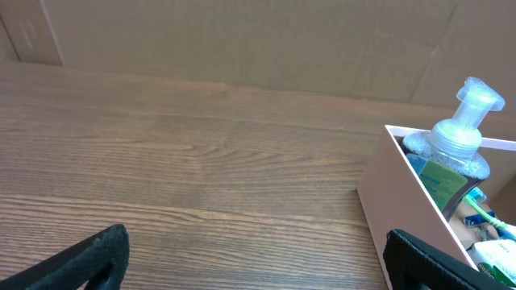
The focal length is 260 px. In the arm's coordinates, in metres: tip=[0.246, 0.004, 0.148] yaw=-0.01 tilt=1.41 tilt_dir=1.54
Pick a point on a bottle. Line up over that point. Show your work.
Bottle: at (455, 149)
Spot straight below the gripper: below the image
Offset right in the image: about 0.196 m
Offset up in the image: about 0.142 m
Image right, in the arm's axes = (cos(yaw), sin(yaw)) = (cos(-0.01), sin(-0.01)) = (1.000, -0.010)
Image up, in the arm's axes = (-sin(yaw), cos(yaw)) = (0.010, 1.000)
Move = offset right * image right + offset up * image up = 0.196 * (1.000, -0.010) + 0.142 * (0.010, 1.000) = (0.197, 0.140) m
New position = tip + move = (0.246, 0.004) + (0.197, 0.140) = (0.443, 0.144) m
Length of the move = sqrt(0.197^2 + 0.140^2) = 0.242 m
Lined up to begin with (within 0.02 m)? 0.242 >= 0.02, so no
